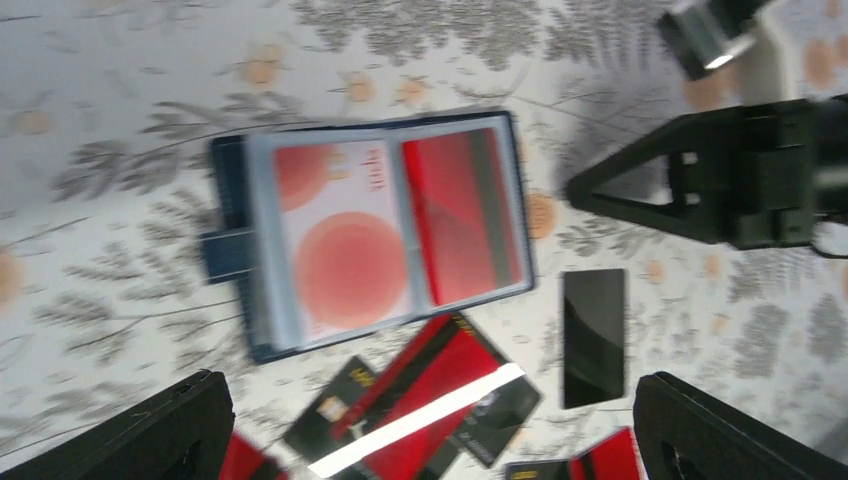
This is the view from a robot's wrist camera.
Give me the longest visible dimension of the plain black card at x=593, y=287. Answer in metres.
0.085 m.

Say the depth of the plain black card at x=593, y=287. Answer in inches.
10.8 in.

